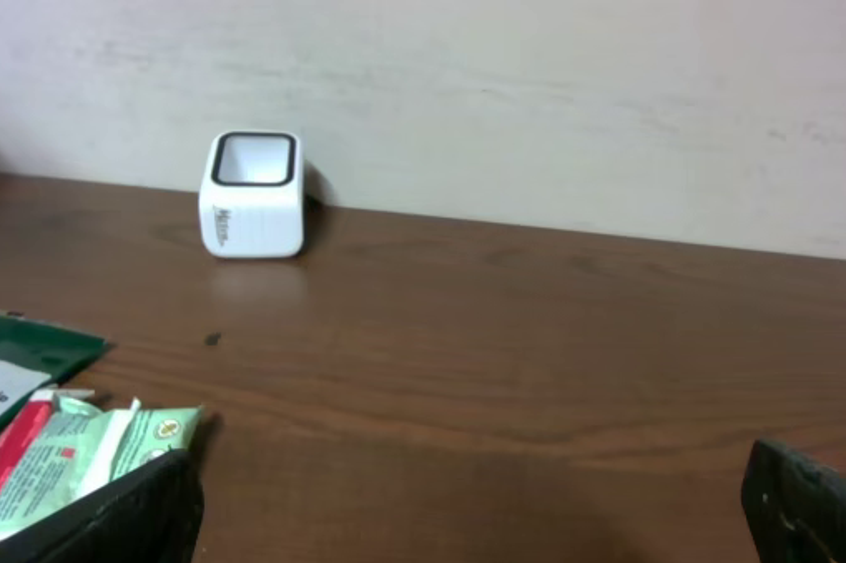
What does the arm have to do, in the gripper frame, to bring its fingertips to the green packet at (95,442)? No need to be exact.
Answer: 7 inches left; 4 inches down; 6 inches forward
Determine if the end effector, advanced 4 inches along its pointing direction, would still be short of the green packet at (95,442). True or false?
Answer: true
